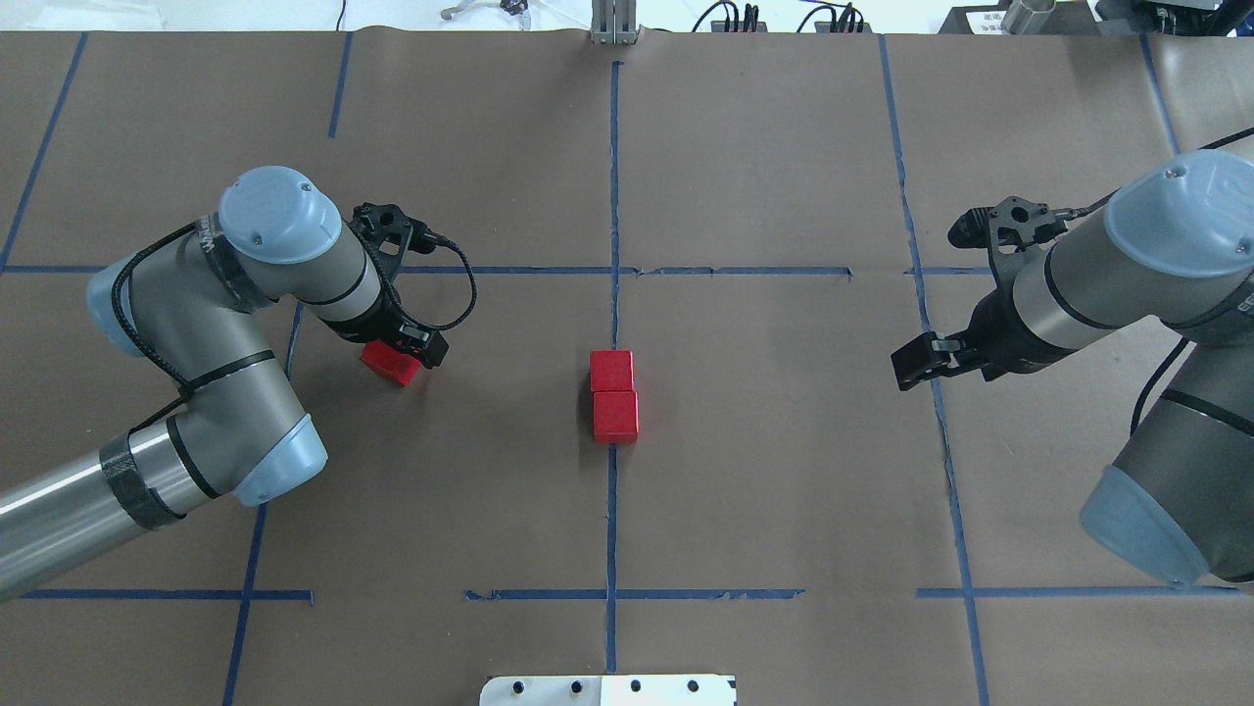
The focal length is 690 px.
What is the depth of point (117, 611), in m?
0.743
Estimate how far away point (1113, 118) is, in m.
0.984
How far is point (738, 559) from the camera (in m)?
0.769
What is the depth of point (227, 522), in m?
0.782
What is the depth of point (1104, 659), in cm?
73.7
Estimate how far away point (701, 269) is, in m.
0.899
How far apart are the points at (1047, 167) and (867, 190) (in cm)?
26.4
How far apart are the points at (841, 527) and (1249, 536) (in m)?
0.405
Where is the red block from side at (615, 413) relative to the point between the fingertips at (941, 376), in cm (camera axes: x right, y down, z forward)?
-33.1, 4.5, 8.8
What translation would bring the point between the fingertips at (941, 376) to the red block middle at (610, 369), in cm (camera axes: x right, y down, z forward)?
-33.7, -0.4, 10.4
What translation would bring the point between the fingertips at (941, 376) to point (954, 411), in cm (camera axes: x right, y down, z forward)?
7.8, 4.7, 13.8
